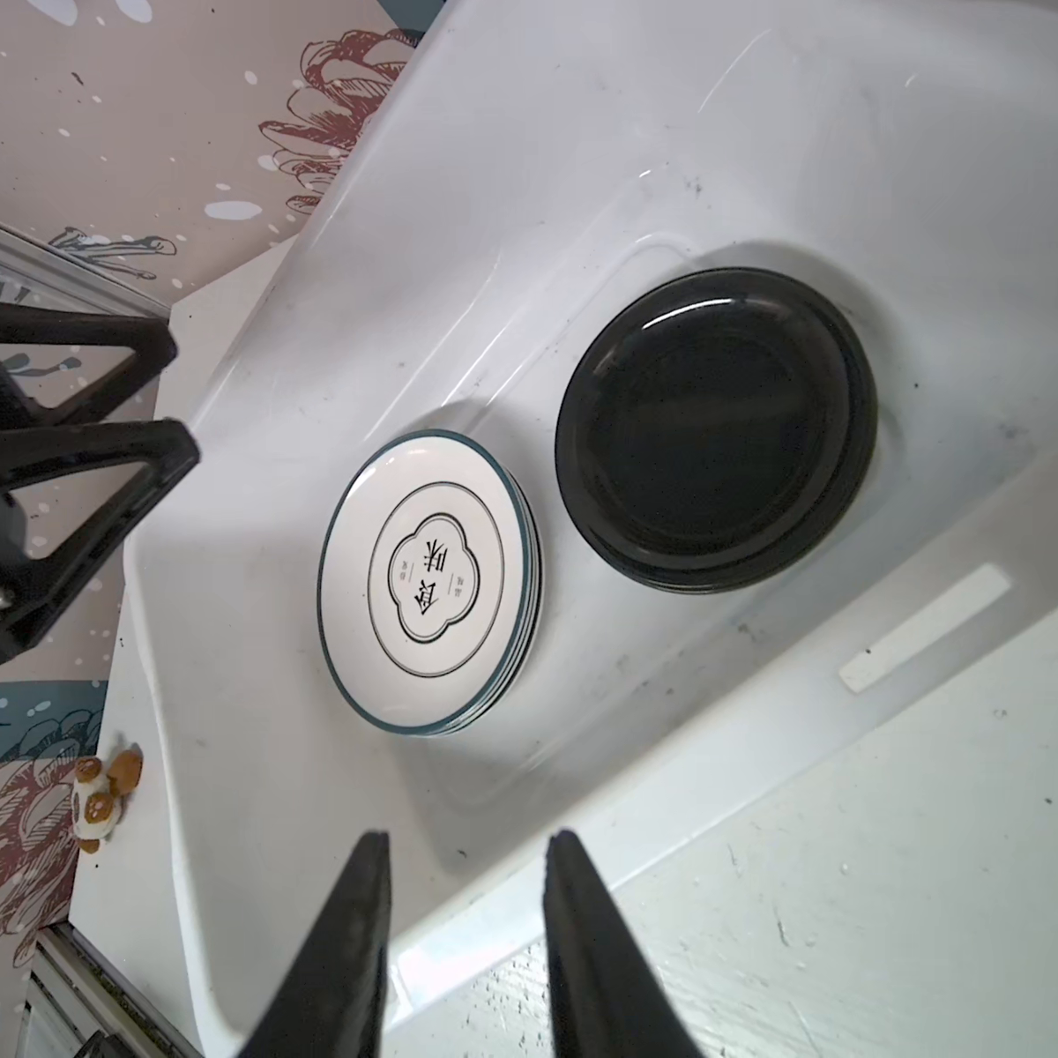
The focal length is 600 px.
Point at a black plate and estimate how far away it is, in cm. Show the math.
Position in the image: (718, 398)
Edges: (610, 323), (823, 536)
Size in the image = sqrt((823 - 610)^2 + (536 - 323)^2) = 301 px
Physical size: about 14.9 cm
Distance from the camera = focal length * physical size / size in the image = 600 * 14.9 / 301 = 29.7 cm
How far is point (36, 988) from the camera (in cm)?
68.1
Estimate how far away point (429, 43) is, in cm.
28.1
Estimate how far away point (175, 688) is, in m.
0.344
